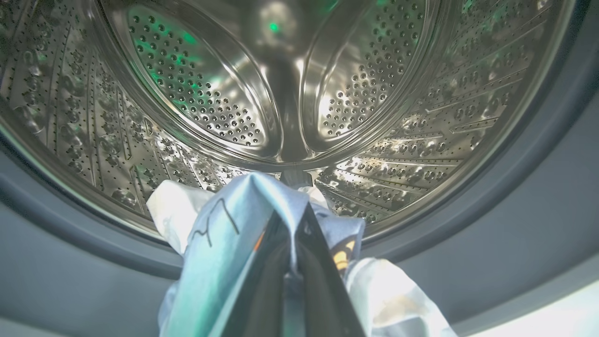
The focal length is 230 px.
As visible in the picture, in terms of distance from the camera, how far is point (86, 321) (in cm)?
12.5

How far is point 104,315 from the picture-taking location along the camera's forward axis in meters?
0.133

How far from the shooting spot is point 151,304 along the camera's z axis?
15.3 centimetres

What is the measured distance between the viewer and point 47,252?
128mm

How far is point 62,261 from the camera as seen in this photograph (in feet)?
0.437

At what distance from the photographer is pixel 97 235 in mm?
161

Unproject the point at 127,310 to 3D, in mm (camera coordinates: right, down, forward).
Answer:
(-112, 96, 142)

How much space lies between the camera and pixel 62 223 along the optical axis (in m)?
0.147

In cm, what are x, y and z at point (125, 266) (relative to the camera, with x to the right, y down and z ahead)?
(-12.8, 7.6, 16.3)

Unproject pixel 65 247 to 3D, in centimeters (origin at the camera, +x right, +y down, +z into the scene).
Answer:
(-15.2, 5.4, 13.9)

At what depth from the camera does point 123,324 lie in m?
0.135

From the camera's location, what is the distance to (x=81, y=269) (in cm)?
14.0
